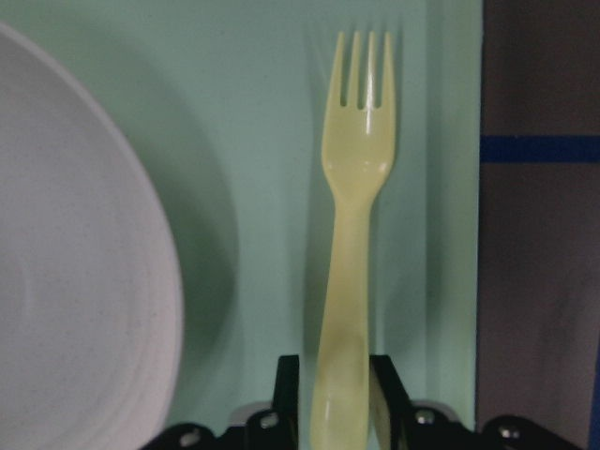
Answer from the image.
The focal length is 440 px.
Sideways adjustment for the round off-white plate at x=90, y=288? Give it in mm. To line the gripper up with the round off-white plate at x=90, y=288, it needs to move 89 mm to the left.
In this image, is the slim pale-yellow fork at x=359, y=133 less than 53 mm from the tips of the fingers? (Y/N) N
Which one, up or down in the camera frame, makes the tool point straight at the round off-white plate at x=90, y=288? For the fingers to point right at the round off-white plate at x=90, y=288, the wrist-cam view says move up.
Distance of the round off-white plate at x=90, y=288 from the lens? Give it in mm. The round off-white plate at x=90, y=288 lies at roughly 158 mm from the camera.
